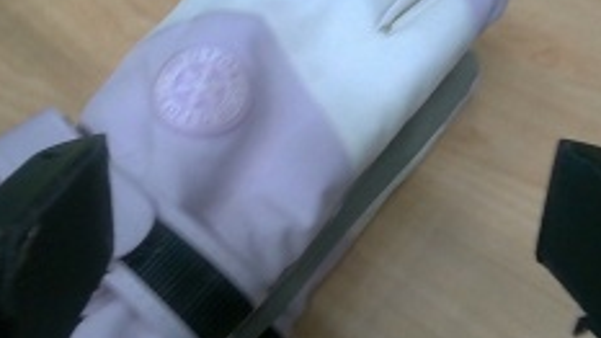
Operator: Would the NumPy slice img[:, :img.shape[1] // 2] include the round embossed badge?
A. no
B. yes
Robot: B
Operator: To set a sponge in the opposite half of the image from the round embossed badge, should the robot put it in the left or right half?
A. left
B. right
Robot: B
